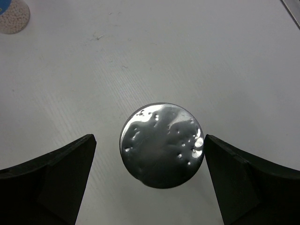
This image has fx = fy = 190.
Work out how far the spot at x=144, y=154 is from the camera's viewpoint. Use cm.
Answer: 12.2 centimeters
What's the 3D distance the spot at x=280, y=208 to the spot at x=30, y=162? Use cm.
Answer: 10.4 centimeters
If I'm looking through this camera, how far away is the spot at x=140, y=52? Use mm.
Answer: 280 millimeters
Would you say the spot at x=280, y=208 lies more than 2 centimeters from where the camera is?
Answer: yes
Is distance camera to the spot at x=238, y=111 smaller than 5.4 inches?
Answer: no
